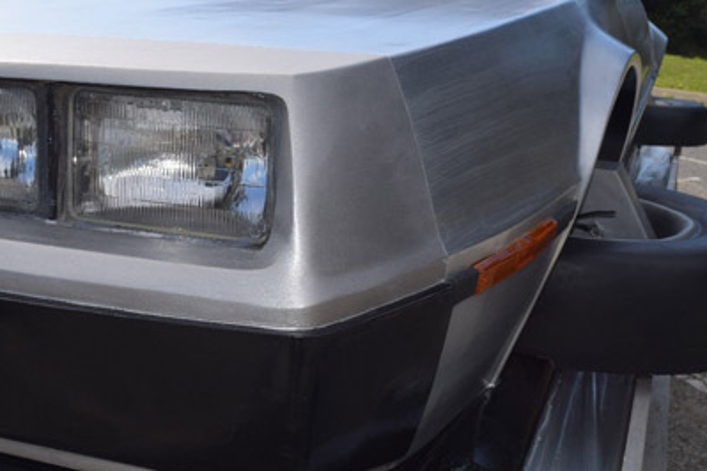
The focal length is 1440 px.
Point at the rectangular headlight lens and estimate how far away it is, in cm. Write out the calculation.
Location: (172, 163)
Edge pixels: (73, 147), (266, 179)
Apparent span = √((266 - 73)² + (179 - 147)²) = 196 px
Physical span ≈ 16.7 cm
Distance = focal length × physical span / apparent span = 1440 × 16.7 / 196 = 122.7 cm
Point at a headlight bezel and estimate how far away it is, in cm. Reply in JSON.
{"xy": [45, 151], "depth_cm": 124.6}
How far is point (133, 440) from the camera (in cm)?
121.4
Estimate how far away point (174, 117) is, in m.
1.227
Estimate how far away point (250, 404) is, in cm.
118.3
